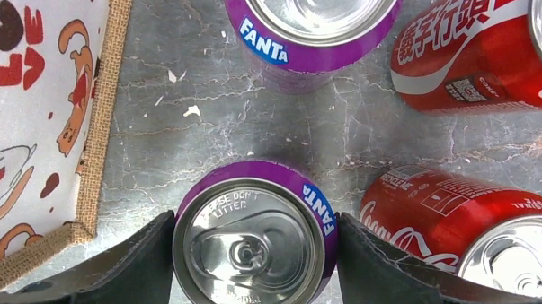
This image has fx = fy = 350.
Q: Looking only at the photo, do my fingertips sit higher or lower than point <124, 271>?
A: In the photo, the fingertips appear higher than point <124, 271>.
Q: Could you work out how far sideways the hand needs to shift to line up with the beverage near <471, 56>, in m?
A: Centering the tool tip on the beverage near <471, 56> calls for a sideways translation of 0.083 meters to the right.
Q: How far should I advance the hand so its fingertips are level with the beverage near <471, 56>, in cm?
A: Along where the gripper points, the separation between its tips and the beverage near <471, 56> is 4.1 centimeters.
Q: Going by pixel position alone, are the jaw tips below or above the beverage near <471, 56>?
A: The jaw tips appear below the beverage near <471, 56> in the picture.
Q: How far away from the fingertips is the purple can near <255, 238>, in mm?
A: From the end effector fingertips to the purple can near <255, 238> it is 30 millimeters.
